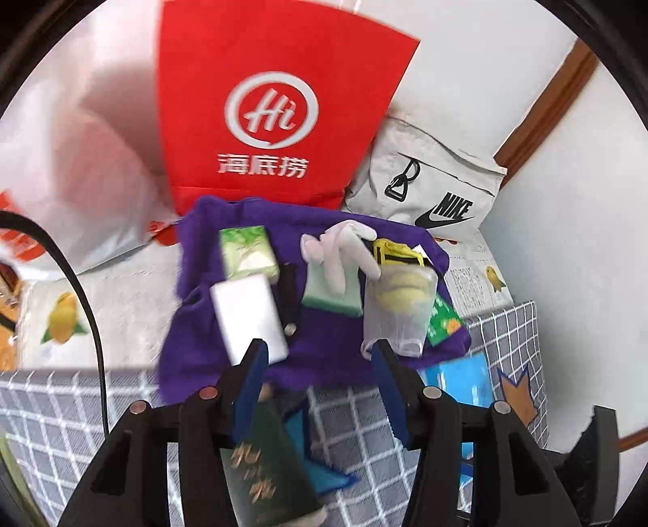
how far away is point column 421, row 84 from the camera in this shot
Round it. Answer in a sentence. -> It's 29 centimeters away.
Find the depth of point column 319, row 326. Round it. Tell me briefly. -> Around 27 centimeters.
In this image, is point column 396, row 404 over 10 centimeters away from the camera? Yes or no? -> no
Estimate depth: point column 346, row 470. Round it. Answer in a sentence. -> That's 21 centimeters.
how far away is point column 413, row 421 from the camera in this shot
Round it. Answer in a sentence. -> The depth is 7 centimeters.
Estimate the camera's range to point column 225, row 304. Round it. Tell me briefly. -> 20 centimeters or so.
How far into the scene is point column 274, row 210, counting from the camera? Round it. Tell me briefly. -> Around 30 centimeters.
